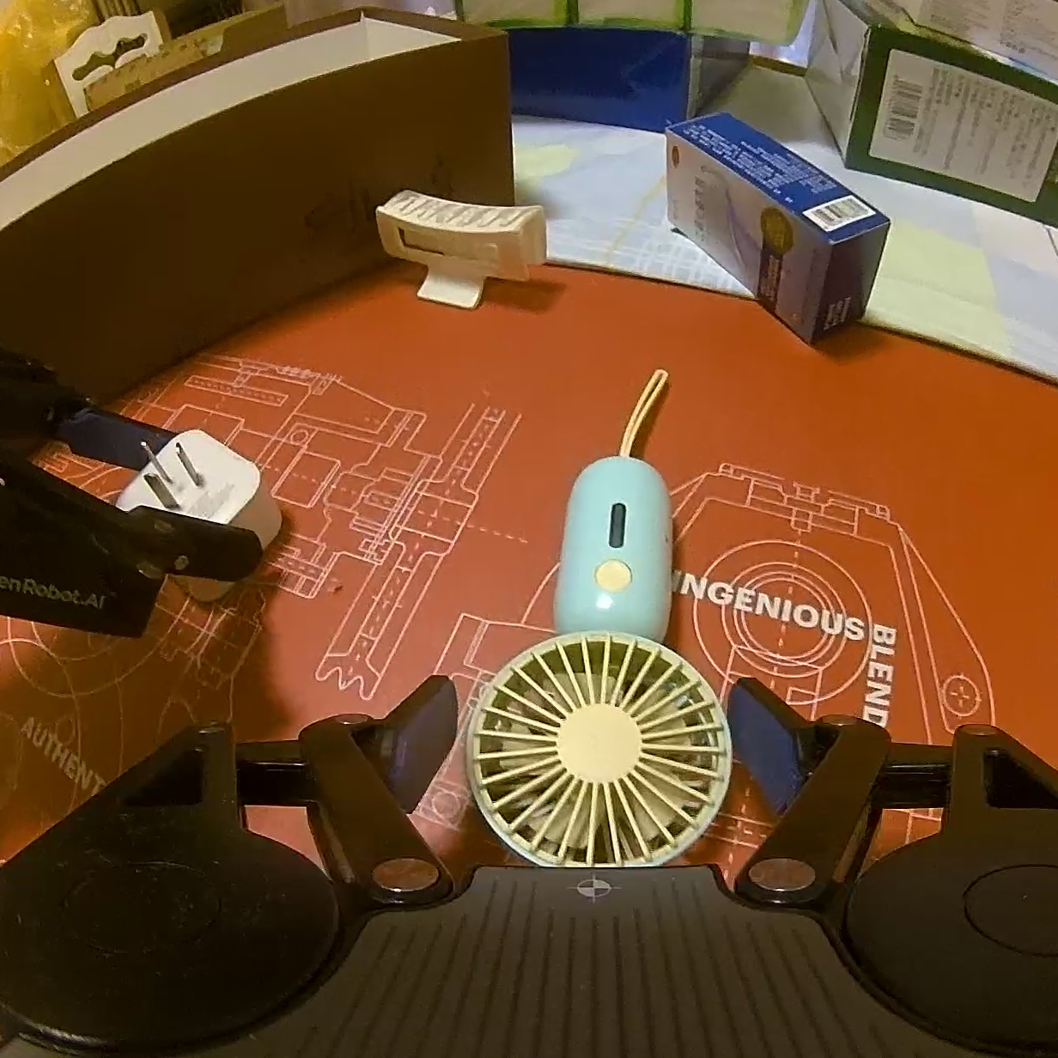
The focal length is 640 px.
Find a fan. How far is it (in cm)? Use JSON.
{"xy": [596, 745], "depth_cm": 12.8}
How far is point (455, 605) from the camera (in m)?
0.203
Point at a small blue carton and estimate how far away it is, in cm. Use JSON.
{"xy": [782, 226], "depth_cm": 24.7}
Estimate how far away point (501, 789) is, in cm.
12.5
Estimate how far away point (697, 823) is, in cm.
11.9
